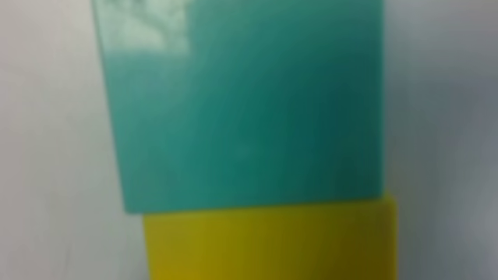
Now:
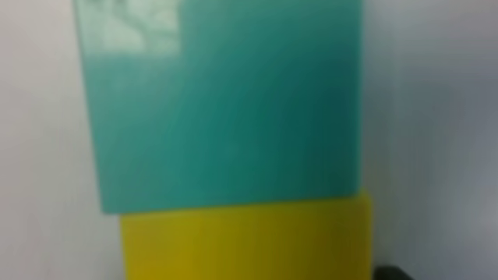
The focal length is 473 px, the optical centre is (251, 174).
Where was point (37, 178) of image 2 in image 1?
[56, 166]
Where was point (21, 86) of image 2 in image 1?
[43, 75]
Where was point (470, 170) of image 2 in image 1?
[488, 170]
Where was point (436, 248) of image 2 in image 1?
[450, 247]
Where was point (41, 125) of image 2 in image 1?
[62, 114]
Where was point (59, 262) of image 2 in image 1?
[75, 251]
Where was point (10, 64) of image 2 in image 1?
[33, 52]
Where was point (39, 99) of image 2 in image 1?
[61, 88]
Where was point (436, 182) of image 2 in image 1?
[454, 182]
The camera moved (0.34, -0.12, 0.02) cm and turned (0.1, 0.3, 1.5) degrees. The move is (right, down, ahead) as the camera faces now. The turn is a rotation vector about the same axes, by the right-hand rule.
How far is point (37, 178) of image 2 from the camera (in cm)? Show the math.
Match in image 1: (56, 166)
Lens distortion: small
With the camera's turn undone = (56, 166) rotated by (-0.1, -0.3, -1.5) degrees = (53, 172)
Shift in x = 53 - 37 = 16 px
Pixels from centre = 53 - 251 = -198 px
Depth = (focal length · move right - pixels from centre · move ahead) / shift = (473 · 0.34 - (-198) · 0.02) / 16 = (160.82 - (-3.96)) / 16 = 164.78 / 16 = 10.3 cm
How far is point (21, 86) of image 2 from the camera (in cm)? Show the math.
Match in image 1: (43, 75)
Lens distortion: small
With the camera's turn undone = (43, 75) rotated by (-0.1, -0.3, -1.5) degrees = (38, 81)
Shift in x = 38 - 21 = 17 px
Pixels from centre = 38 - 251 = -213 px
Depth = (focal length · move right - pixels from centre · move ahead) / shift = (473 · 0.34 - (-213) · 0.02) / 17 = (160.82 - (-4.26)) / 17 = 165.08 / 17 = 9.7 cm
